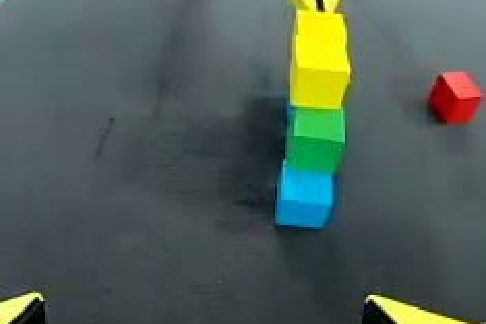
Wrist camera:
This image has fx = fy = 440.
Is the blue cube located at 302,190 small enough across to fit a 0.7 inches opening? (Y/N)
N
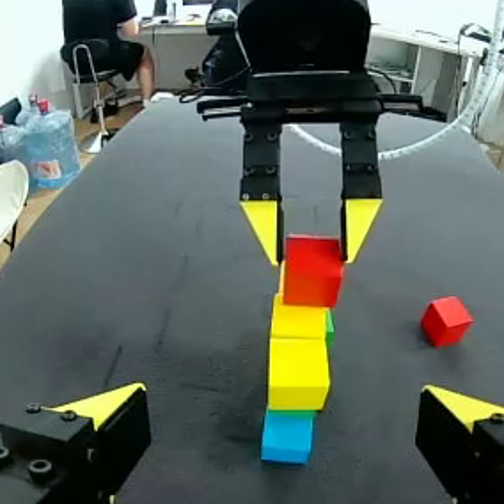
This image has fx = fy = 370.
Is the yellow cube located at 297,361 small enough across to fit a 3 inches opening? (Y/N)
Y
